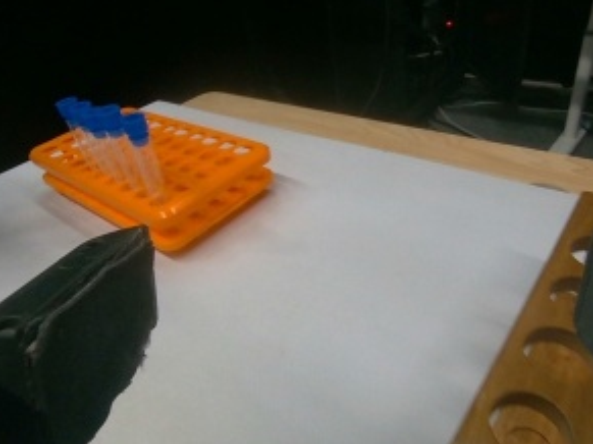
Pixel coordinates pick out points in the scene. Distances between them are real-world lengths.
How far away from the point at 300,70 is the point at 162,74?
517 mm

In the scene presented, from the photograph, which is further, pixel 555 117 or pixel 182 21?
pixel 555 117

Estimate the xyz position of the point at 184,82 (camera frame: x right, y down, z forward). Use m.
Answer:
(-0.357, -0.447, 1.430)

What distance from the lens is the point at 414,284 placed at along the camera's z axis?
0.972 feet

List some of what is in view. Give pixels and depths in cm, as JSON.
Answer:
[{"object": "wooden rack", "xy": [549, 381], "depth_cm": 13.7}]

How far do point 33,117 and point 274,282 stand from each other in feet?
3.28

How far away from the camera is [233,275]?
333mm

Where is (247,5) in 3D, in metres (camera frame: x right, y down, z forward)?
(-0.172, -0.769, 1.568)

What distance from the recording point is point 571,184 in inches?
15.20

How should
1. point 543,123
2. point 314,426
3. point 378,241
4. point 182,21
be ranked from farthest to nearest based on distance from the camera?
point 543,123
point 182,21
point 378,241
point 314,426

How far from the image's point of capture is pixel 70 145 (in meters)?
0.47

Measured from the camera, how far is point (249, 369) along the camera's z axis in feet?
0.87

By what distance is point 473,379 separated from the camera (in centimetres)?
23.4

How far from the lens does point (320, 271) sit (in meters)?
0.32

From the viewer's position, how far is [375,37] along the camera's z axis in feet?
4.78

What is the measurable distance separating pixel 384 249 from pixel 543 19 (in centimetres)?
189.5

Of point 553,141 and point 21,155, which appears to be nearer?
point 21,155

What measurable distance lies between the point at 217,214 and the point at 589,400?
291 millimetres
